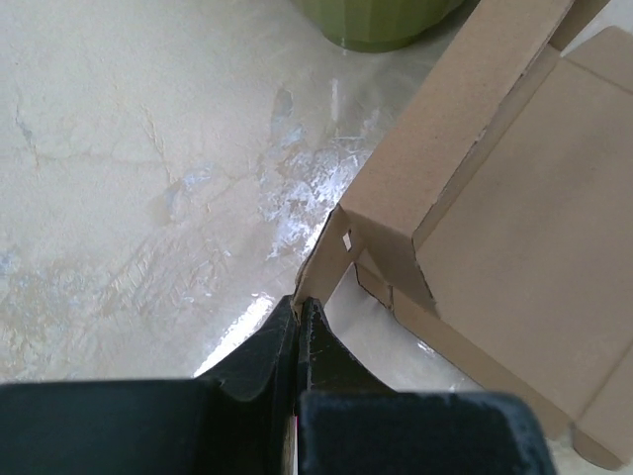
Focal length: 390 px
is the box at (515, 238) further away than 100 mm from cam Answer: Yes.
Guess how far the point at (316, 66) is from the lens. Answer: 27 cm from the camera.
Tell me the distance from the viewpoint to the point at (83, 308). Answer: Around 27 cm.
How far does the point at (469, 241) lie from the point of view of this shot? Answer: Estimated at 25 cm.
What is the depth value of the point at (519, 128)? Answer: About 25 cm from the camera.
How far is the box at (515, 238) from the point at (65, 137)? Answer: It's about 32 cm.
